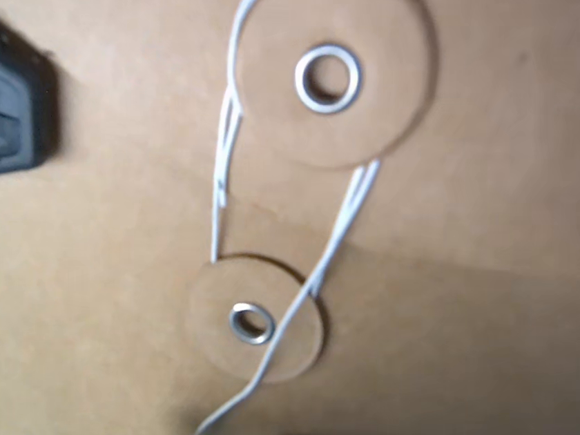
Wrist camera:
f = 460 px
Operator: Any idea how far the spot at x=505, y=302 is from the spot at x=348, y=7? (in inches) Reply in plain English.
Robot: A straight line from the spot at x=505, y=302 to the spot at x=348, y=7 would be 1.8 in long.
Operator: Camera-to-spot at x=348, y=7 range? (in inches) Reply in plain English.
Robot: From where the picture was taken, the spot at x=348, y=7 is about 2.5 in away.
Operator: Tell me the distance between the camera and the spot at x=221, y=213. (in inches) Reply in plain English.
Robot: The camera sees the spot at x=221, y=213 at a depth of 3.1 in.
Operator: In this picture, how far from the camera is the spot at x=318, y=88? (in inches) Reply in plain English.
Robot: Relative to the camera, the spot at x=318, y=88 sits at a depth of 2.7 in.
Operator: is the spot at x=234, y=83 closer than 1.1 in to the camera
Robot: No
